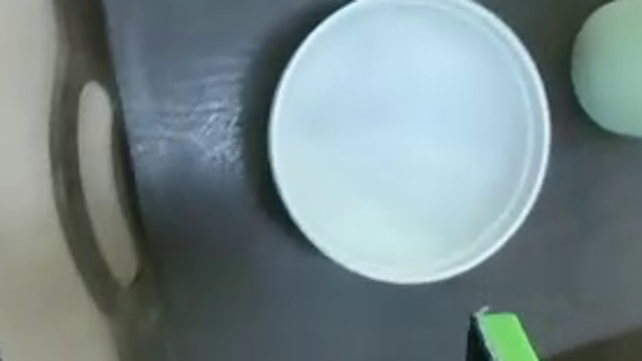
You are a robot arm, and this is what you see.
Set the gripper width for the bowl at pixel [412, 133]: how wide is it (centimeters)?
My estimate is 11.4 centimeters.
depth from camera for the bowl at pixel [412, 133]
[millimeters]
Somewhere near 335 millimeters.
